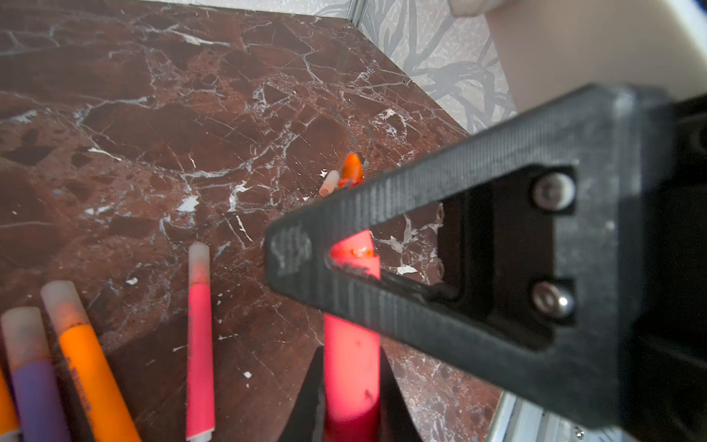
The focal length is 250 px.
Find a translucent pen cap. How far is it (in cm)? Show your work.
Pixel: (200, 249)
Edges: (198, 242), (199, 283)
Size in pixels = sqrt((199 - 198)**2 + (283 - 242)**2) = 41 px
True size ~ 3.4 cm
Distance = focal length * true size / size in pixels = 250 * 3.4 / 41 = 20.7 cm
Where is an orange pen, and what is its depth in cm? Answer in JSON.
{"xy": [111, 424], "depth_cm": 14.6}
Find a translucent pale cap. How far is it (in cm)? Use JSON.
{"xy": [60, 297], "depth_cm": 16.8}
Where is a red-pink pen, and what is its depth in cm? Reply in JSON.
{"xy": [200, 352], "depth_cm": 17.8}
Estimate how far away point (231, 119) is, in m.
0.324
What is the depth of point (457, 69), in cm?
60.6
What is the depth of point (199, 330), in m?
0.185
